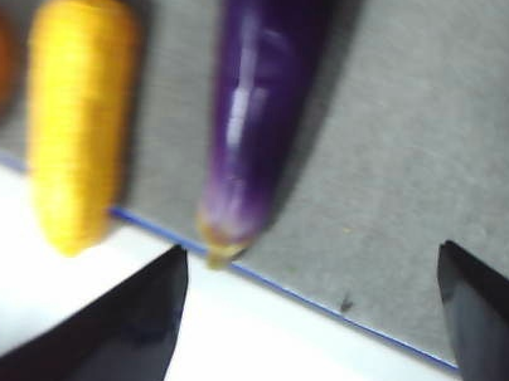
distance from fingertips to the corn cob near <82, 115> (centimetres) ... 18.1
